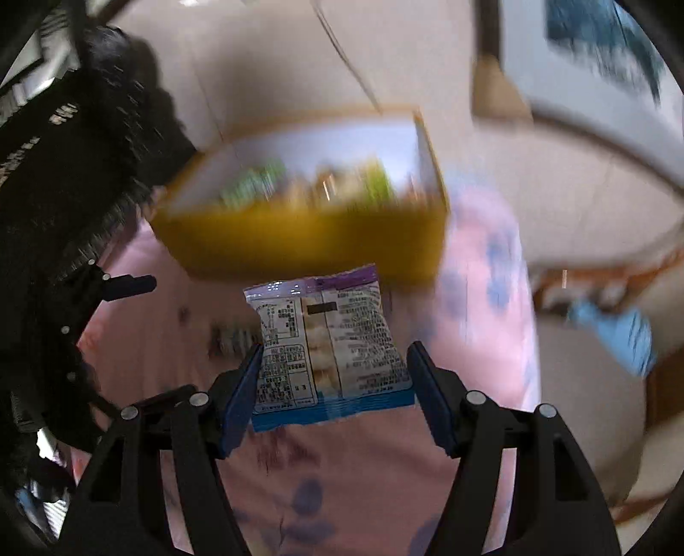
what is distance of the surface at (429, 324) to the camera
I need it in m. Just the number. Answer: 0.253
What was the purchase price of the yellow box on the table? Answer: The price of the yellow box cannot be determined from the photo.
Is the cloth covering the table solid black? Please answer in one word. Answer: No
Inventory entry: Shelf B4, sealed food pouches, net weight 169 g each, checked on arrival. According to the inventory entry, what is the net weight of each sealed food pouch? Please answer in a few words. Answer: 169 g each
Depth estimate for the pink floral cloth-covered table seen at (482, 273), please. I need it in m. Just the number. Answer: 0.274
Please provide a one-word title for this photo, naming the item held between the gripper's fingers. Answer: Packet
the surface at (405, 246) vs the surface at (338, 377), which is further away Answer: surface at (405, 246)
please estimate depth for the surface at (156, 323)
I need it in m. Just the number. Answer: 0.300
